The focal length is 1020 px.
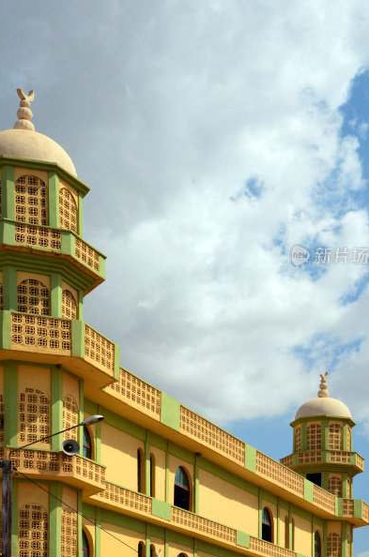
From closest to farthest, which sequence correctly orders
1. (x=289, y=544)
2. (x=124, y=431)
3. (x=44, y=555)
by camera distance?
(x=44, y=555) → (x=124, y=431) → (x=289, y=544)

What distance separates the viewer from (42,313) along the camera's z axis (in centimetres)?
3253

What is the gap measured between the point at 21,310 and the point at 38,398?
9.43 feet

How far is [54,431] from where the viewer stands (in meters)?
31.2

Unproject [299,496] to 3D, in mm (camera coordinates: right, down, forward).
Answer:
(6078, 11485, 54151)

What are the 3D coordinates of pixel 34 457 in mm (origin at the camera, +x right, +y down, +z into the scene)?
(-4441, 5286, 30435)

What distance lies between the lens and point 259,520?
5058cm

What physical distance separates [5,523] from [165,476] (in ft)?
58.9

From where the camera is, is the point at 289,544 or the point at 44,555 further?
the point at 289,544

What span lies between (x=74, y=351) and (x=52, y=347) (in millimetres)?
692

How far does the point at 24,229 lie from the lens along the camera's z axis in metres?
32.4

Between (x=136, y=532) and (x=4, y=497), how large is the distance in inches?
609

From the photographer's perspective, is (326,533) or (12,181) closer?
(12,181)

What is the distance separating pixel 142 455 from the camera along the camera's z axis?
1548 inches

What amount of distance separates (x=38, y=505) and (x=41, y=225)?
28.6ft

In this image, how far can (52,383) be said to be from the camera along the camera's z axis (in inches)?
1248

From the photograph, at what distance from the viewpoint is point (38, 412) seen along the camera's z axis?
31235 mm

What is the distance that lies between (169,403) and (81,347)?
928 centimetres

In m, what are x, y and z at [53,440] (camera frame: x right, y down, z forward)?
(-3.97, 4.88, 31.05)

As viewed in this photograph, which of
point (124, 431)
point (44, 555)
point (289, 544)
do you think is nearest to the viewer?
point (44, 555)

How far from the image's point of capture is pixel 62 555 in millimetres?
30686

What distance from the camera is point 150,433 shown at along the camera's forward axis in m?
40.0

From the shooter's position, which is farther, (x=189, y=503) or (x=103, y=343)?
(x=189, y=503)
